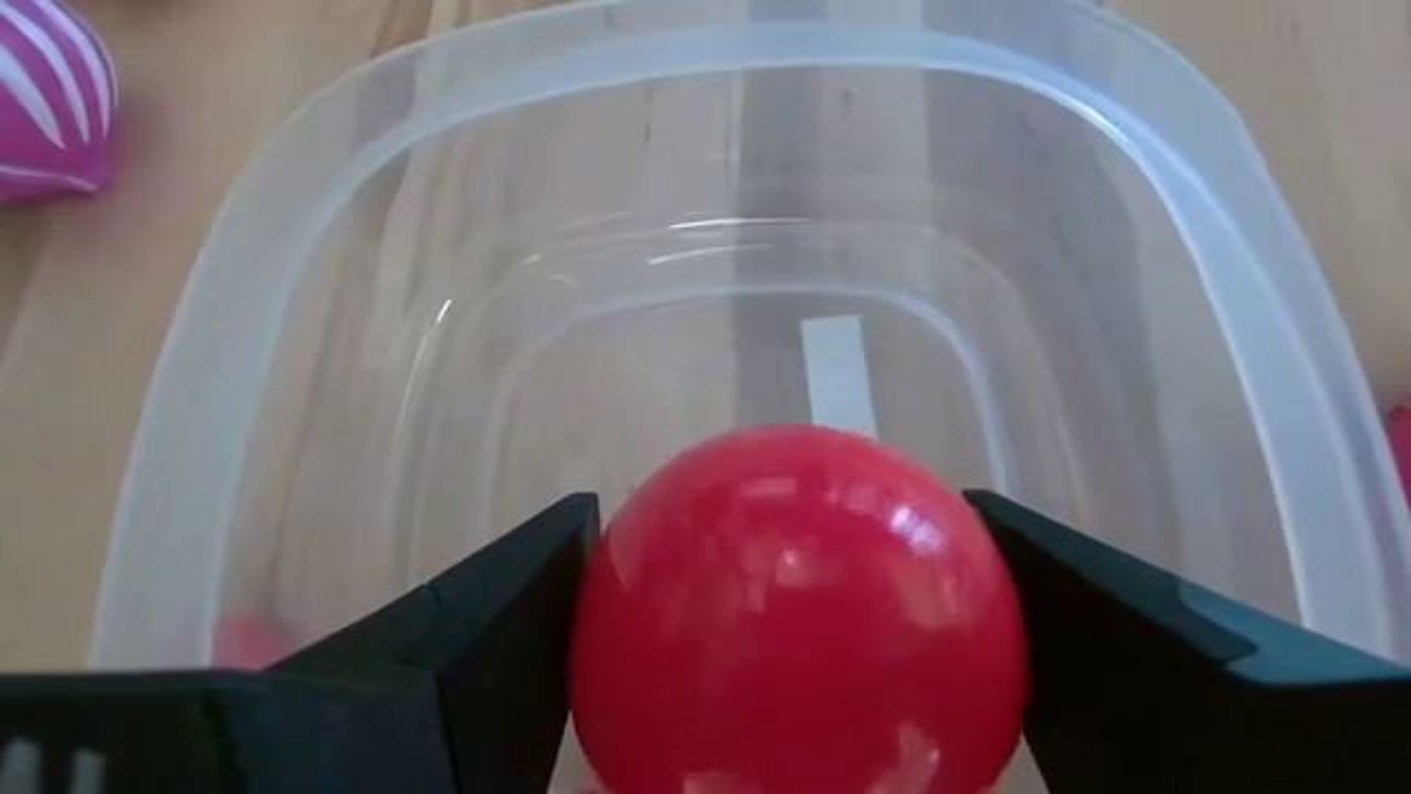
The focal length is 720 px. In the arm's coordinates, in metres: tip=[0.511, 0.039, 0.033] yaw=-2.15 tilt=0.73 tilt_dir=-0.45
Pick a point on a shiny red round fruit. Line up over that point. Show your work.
Shiny red round fruit: pixel (799, 605)
Spot straight below the gripper: (785, 522)
Error right in the image: about 0.001 m
Error up in the image: about -0.015 m
Image right, in the arm's axes = (cos(yaw), sin(yaw)) = (cos(-2.15), sin(-2.15)) = (-0.547, -0.837)
Image up, in the arm's axes = (-sin(yaw), cos(yaw)) = (0.837, -0.547)
Move = error right * image right + error up * image up = 0.001 * (-0.547, -0.837) + (-0.015) * (0.837, -0.547) = (-0.013, 0.007) m
New position = tip + move = (0.511, 0.039) + (-0.013, 0.007) = (0.498, 0.046) m
Distance to move = sqrt((-0.013)^2 + 0.007^2) = 0.015 m
Lined up to begin with (within 0.02 m)? 0.015 < 0.02, so yes
